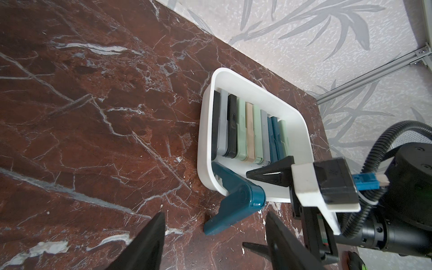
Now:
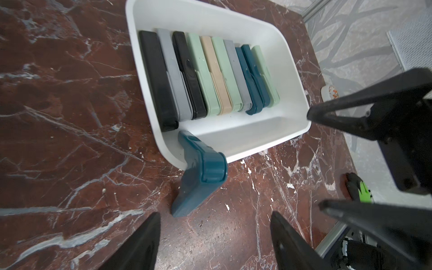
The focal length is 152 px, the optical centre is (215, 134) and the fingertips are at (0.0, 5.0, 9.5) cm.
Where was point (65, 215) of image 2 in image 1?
[134, 218]
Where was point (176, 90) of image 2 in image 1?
[221, 131]
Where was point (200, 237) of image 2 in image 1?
out of view
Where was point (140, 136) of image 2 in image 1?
[192, 169]
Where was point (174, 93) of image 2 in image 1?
[219, 133]
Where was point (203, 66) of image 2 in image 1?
[242, 122]
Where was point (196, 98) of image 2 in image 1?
[232, 141]
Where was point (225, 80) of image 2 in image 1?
[255, 136]
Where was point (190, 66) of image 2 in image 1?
[234, 119]
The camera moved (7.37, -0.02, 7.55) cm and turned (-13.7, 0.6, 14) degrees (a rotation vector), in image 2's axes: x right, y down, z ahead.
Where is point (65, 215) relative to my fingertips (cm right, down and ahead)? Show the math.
In image 1: (134, 218)
Lens distortion: small
With the camera's turn undone = (134, 218) rotated by (13.7, -0.6, -14) degrees = (157, 191)
Shift in x = 157 - 65 = 92 px
Pixels from centre = 157 - 215 = -58 px
Depth = (focal length × move right - pixels from centre × move ahead) / shift = (152 × 7.37 - (-58) × 7.55) / 92 = (1120.24 - (-437.9)) / 92 = 1558.14 / 92 = 16.9 cm
Right of the camera ≈ -16.8 cm
Down from the camera ≈ 8.5 cm
From the fingertips = (right, down, depth) - fingertips = (-16.8, 8.5, 16.9) - (0.0, 5.0, 9.5) = (-16.8, 3.5, 7.4) cm
Is that point where the fingertips would close? no
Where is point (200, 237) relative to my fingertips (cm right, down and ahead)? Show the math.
In image 1: out of view, so can't triangulate
Depth ≈ 23.9 cm
Right of the camera ≈ -2.3 cm
Down from the camera ≈ 15.4 cm
From the fingertips = (right, down, depth) - fingertips = (-2.3, 15.4, 23.9) - (0.0, 5.0, 9.5) = (-2.3, 10.4, 14.4) cm
Is that point where the fingertips would close? no
